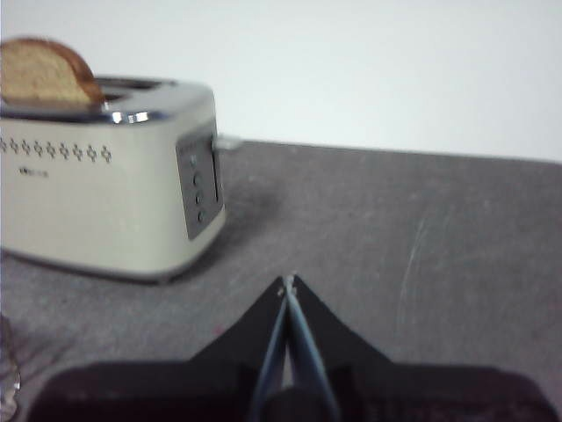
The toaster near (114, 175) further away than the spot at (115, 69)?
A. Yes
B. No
B. No
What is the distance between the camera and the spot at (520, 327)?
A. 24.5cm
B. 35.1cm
B. 35.1cm
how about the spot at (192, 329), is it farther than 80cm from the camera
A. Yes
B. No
B. No
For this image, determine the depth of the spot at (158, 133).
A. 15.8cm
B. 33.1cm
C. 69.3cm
B. 33.1cm
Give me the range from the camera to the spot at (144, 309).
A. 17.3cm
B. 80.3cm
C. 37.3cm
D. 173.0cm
C. 37.3cm
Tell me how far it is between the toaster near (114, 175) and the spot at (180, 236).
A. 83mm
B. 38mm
A. 83mm
